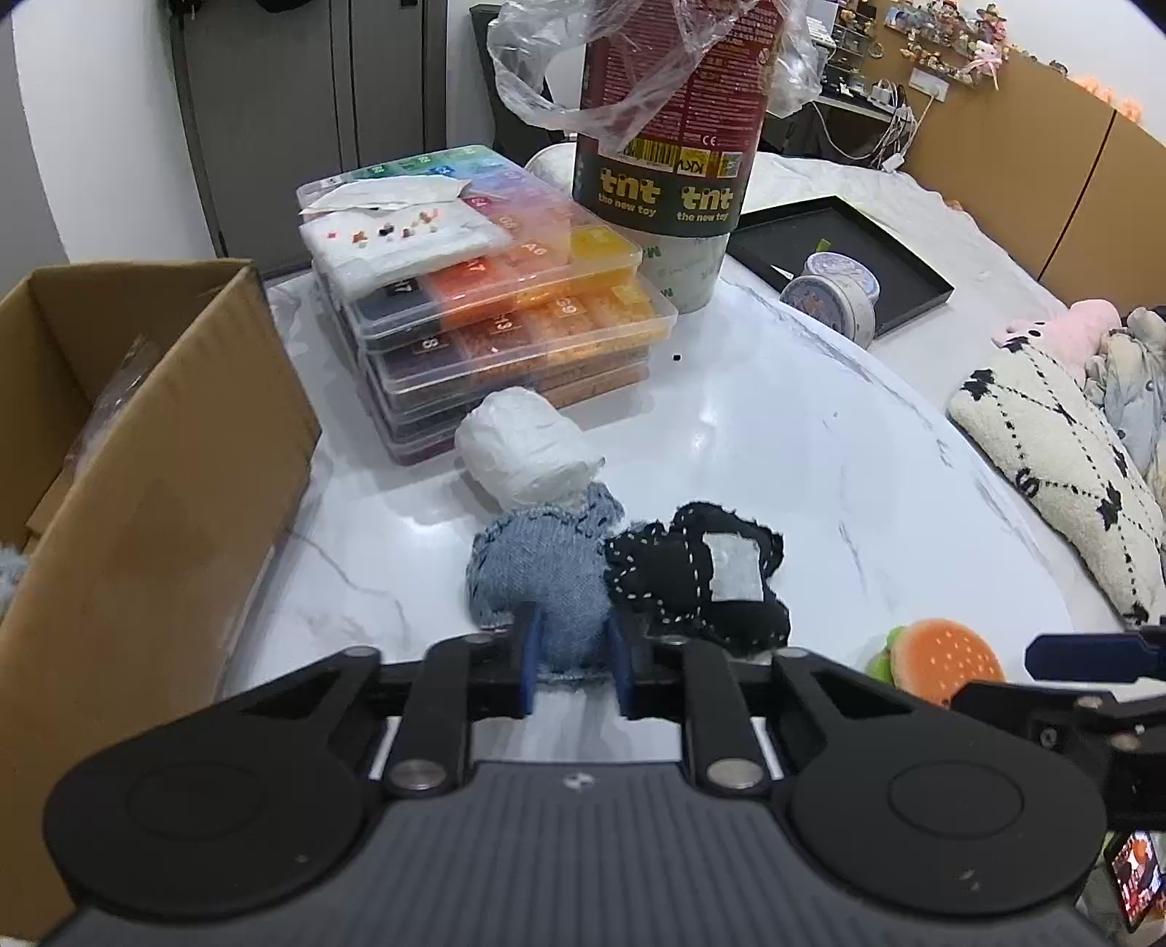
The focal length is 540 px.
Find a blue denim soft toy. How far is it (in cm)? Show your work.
Location: (540, 553)
Endpoints: (468, 566), (605, 585)
Apparent size = √((605 − 468)² + (585 − 566)²) = 138 px
Real size ≈ 4.7 cm
Distance from the camera = focal length × real size / apparent size = 540 × 4.7 / 138 = 18.4 cm
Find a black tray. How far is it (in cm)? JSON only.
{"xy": [783, 234], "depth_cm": 91.6}
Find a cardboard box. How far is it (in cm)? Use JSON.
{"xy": [123, 616], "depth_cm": 9.3}
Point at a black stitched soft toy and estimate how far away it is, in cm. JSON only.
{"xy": [702, 570], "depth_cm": 17.2}
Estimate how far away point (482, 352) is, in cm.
20.1
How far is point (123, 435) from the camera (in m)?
0.091
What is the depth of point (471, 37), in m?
1.160
